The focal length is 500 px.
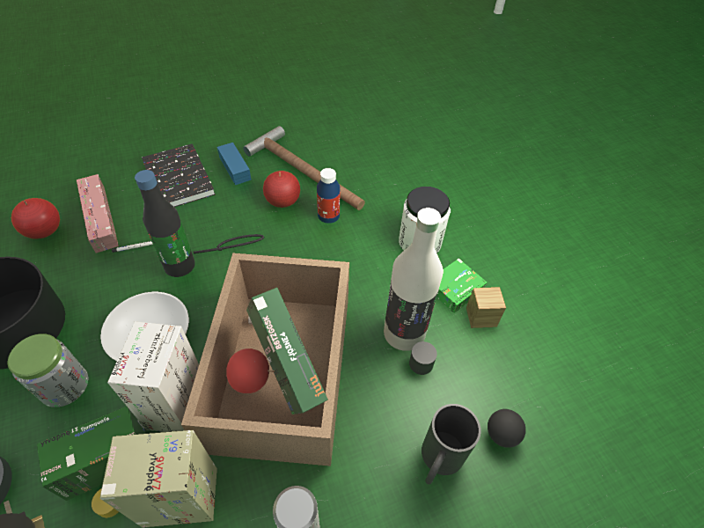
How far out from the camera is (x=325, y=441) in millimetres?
669

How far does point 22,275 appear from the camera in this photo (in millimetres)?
902

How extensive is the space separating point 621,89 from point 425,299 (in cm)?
108.2

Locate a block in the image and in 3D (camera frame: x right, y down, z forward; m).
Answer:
(485, 307), at (0.231, 0.075, 0.861)

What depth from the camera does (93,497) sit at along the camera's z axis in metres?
0.698

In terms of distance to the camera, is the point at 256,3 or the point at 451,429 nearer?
the point at 451,429

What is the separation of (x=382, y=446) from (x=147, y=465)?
345 millimetres

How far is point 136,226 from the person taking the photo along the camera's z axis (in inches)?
41.12

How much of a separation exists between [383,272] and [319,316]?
0.533ft

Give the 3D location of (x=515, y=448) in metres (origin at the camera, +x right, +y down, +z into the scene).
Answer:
(0.255, 0.287, 0.776)

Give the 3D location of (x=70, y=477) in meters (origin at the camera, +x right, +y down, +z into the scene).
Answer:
(-0.379, 0.288, 0.671)

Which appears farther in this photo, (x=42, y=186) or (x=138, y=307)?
(x=42, y=186)

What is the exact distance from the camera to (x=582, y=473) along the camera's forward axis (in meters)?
0.756

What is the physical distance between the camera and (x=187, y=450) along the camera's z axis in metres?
0.604

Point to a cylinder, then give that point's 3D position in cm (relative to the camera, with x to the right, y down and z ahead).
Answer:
(422, 357), at (11.8, 15.6, 82.6)

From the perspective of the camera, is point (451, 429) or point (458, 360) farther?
point (458, 360)

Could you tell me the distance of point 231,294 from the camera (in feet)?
2.661

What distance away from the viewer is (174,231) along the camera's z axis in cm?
88.0

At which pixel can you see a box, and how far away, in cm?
[458,285], 93.5 cm

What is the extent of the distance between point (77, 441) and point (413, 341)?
52.5cm
